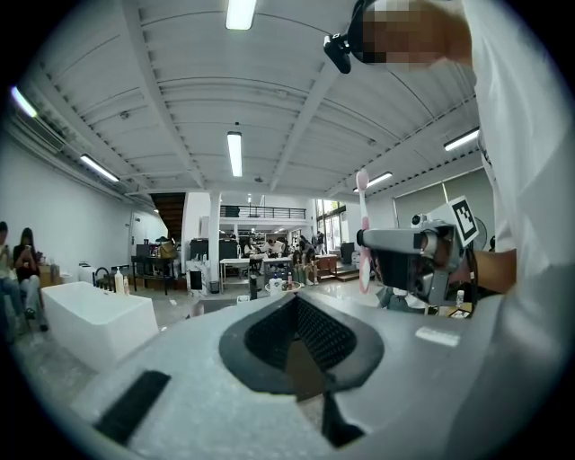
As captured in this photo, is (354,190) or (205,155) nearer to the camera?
(205,155)

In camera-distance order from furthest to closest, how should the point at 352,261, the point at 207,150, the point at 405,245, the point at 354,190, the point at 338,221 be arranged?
the point at 338,221, the point at 352,261, the point at 354,190, the point at 207,150, the point at 405,245

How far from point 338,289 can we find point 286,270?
5.159 ft

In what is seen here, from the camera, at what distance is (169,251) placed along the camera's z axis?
9.777ft

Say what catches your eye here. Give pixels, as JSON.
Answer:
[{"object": "toothbrush", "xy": [363, 225]}]

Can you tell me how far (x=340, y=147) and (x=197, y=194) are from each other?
4568 millimetres

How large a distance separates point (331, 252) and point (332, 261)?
182.8cm

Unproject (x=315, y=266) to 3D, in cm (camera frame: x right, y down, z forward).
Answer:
(76.1, 111.7, 387.2)

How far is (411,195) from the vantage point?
359.1 centimetres

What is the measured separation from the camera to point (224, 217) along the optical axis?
573.9 centimetres

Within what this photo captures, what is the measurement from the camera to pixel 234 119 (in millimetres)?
1602

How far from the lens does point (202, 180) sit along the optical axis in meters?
3.169

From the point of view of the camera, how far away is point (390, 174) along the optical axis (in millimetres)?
2544

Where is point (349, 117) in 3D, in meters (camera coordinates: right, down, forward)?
(0.892, -1.659, 1.587)

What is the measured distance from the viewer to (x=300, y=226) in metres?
6.168

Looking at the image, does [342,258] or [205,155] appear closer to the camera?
[205,155]

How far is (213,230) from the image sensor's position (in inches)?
131.73

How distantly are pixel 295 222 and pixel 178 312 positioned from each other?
5062 mm
